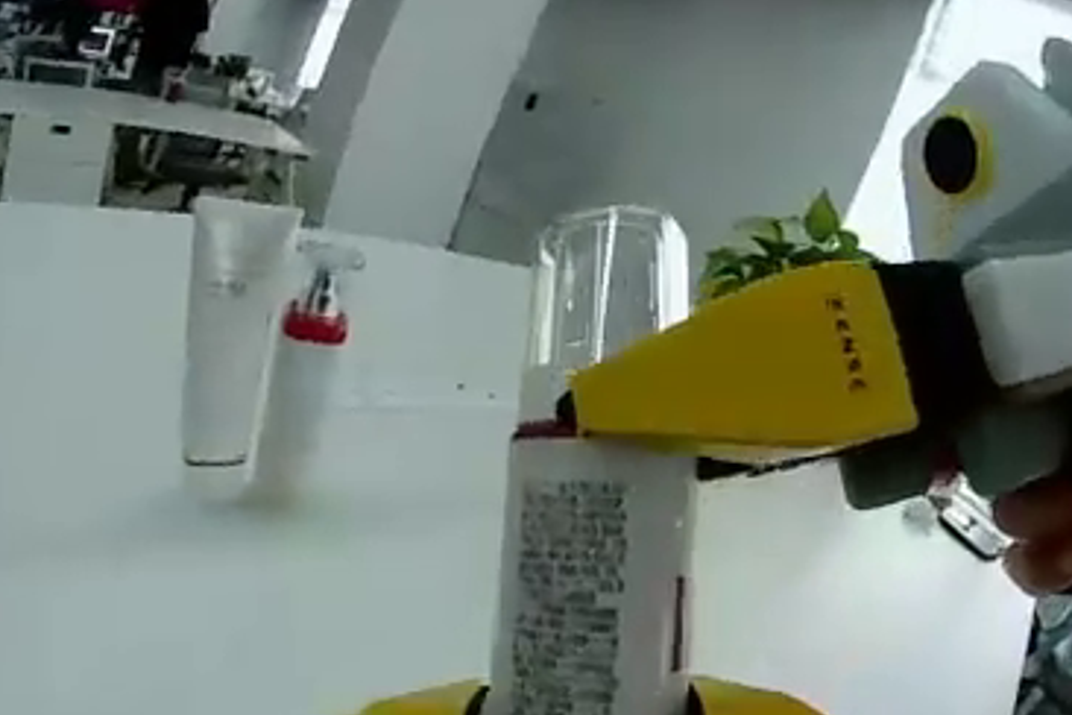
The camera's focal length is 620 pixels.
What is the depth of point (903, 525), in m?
0.78
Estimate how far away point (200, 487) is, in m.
0.34
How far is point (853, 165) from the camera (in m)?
2.27
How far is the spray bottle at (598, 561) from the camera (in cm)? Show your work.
Real size: about 3.1 cm
Opposite edges: (504, 552), (688, 570)
Size in the image = sqrt((688 - 504)^2 + (570 - 552)^2) = 185 px
Distance = focal length * real size / size in the image = 620 * 3.1 / 185 = 10.4 cm
